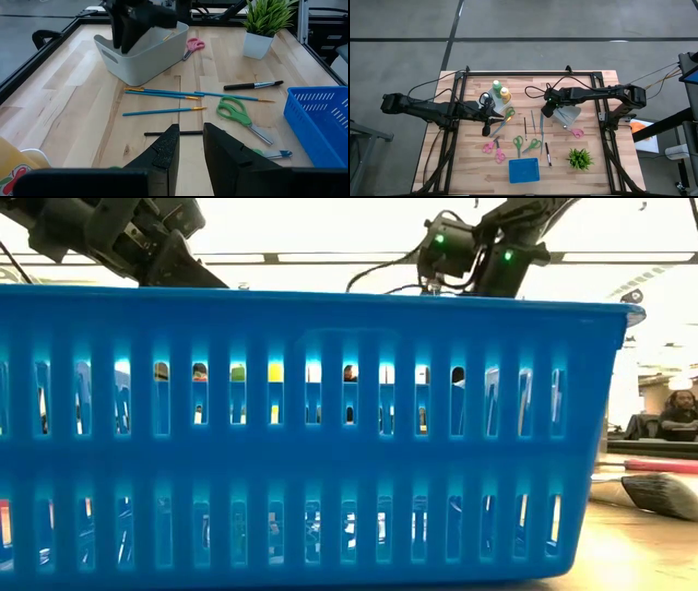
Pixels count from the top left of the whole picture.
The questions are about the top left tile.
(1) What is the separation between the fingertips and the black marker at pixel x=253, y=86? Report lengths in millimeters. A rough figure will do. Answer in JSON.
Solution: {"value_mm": 324}
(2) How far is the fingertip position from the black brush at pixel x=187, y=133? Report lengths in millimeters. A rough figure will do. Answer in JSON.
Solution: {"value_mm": 200}
